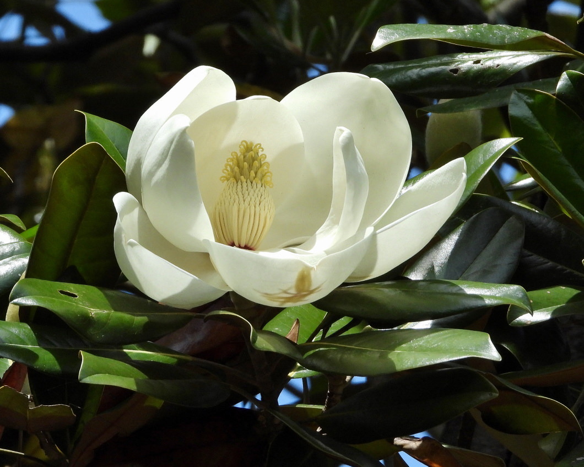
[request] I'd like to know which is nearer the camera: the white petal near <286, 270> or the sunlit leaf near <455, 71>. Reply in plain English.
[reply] For the white petal near <286, 270> versus the sunlit leaf near <455, 71>, closer to the camera is the white petal.
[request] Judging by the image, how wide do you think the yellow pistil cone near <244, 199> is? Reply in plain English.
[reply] The physical width of the yellow pistil cone near <244, 199> comes out to 31mm.
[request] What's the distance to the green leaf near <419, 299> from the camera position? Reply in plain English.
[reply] The range from the camera to the green leaf near <419, 299> is 566mm.
